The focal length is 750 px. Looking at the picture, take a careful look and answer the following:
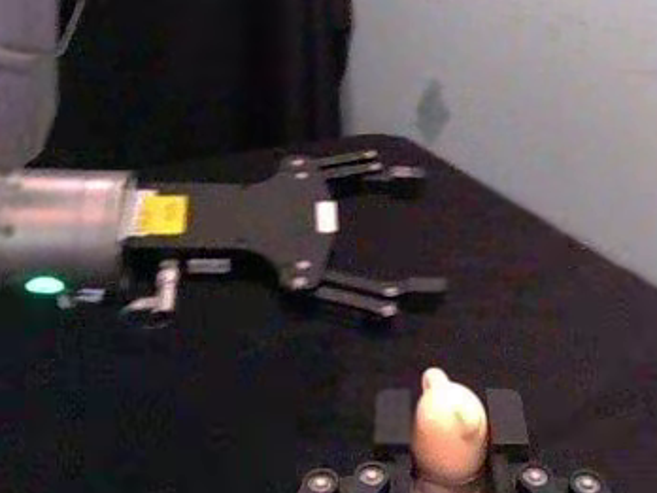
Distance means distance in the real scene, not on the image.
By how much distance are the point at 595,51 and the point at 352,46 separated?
0.46 m

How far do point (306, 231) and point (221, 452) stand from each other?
14.3 cm

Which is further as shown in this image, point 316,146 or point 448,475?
point 316,146

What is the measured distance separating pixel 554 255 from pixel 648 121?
13.3 cm

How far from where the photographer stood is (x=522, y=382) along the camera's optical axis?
46.2cm

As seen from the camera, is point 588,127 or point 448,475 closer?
point 448,475

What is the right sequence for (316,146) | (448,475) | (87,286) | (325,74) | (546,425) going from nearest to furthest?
(448,475)
(87,286)
(546,425)
(316,146)
(325,74)

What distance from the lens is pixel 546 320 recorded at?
0.52 m

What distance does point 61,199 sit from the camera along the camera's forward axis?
346 millimetres

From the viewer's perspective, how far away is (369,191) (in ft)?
1.32

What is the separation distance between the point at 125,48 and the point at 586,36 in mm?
587

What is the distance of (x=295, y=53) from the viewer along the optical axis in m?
0.95

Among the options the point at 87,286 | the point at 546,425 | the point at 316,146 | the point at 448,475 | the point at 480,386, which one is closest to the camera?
the point at 448,475

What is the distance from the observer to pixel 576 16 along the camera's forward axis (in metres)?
0.57

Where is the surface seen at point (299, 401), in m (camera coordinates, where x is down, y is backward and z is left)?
(0.092, -0.460, 0.016)

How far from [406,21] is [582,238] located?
342 mm

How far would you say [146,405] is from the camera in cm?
46.2

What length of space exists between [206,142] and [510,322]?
60.6 cm

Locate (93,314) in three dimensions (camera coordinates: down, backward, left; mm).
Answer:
(47, -554, 164)

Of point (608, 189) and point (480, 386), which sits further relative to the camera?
point (608, 189)

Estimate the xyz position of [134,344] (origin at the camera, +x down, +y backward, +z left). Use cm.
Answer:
(6.4, -51.8, 12.7)

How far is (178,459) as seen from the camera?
420mm

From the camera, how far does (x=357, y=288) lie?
342 millimetres
